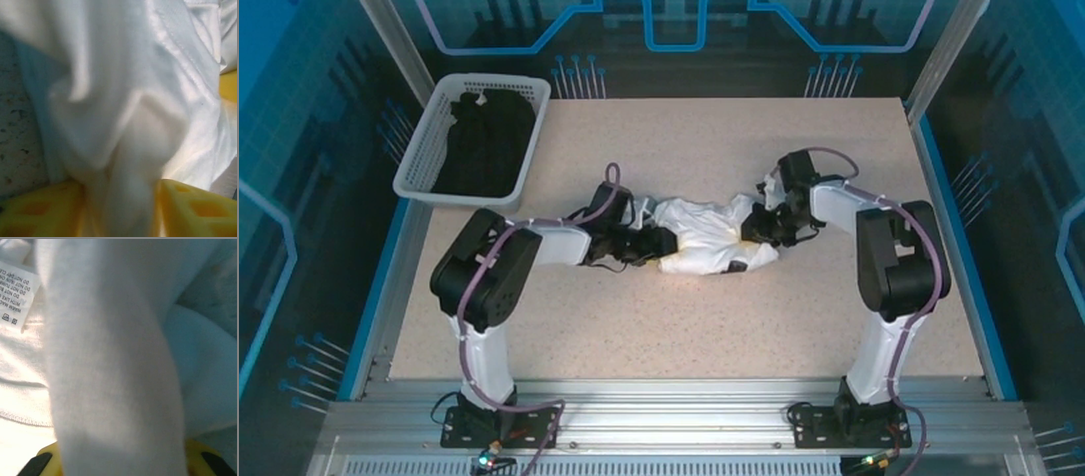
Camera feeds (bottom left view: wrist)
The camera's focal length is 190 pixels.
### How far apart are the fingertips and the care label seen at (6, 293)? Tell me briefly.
It measures 91 mm.

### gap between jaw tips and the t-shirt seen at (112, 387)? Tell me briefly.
I estimate 37 mm.

